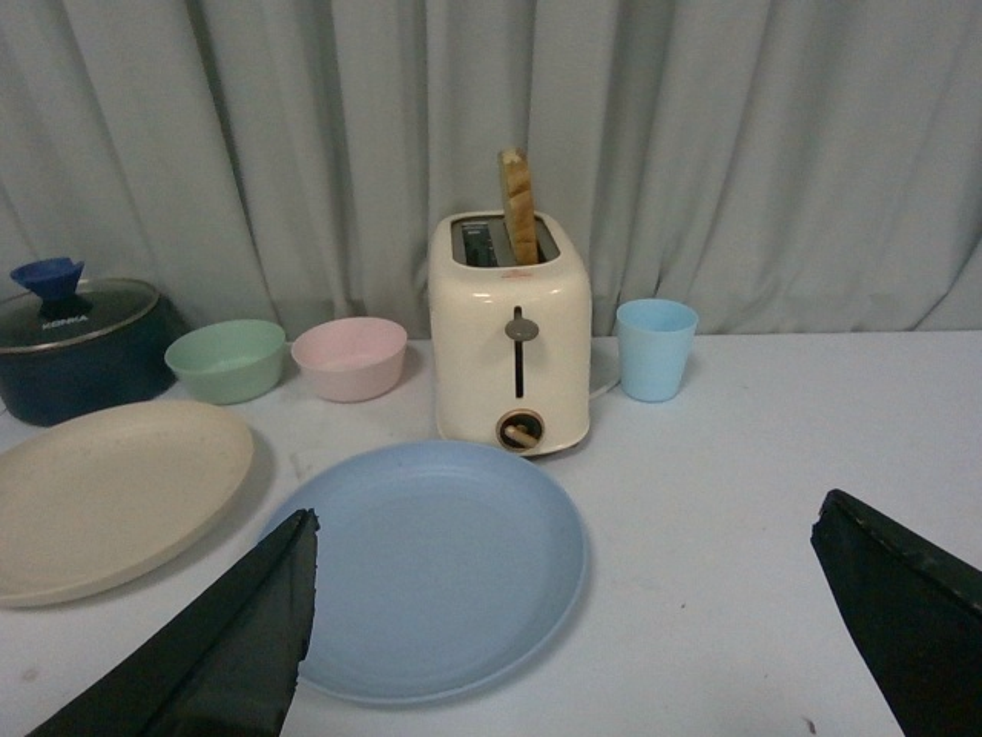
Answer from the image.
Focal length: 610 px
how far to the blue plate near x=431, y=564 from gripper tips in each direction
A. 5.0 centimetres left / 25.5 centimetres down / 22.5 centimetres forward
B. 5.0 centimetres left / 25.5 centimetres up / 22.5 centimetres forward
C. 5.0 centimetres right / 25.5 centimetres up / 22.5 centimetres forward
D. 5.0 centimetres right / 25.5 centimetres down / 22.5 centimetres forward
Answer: A. 5.0 centimetres left / 25.5 centimetres down / 22.5 centimetres forward
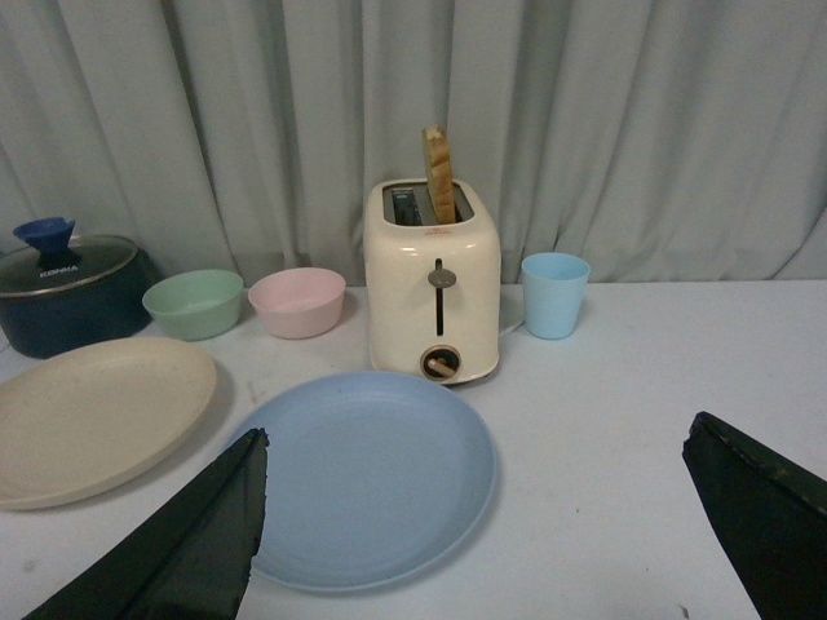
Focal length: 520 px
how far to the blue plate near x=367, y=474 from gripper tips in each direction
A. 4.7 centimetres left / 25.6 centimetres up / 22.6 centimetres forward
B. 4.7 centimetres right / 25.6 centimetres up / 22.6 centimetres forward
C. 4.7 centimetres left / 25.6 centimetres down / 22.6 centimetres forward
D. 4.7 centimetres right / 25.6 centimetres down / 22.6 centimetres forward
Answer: C. 4.7 centimetres left / 25.6 centimetres down / 22.6 centimetres forward
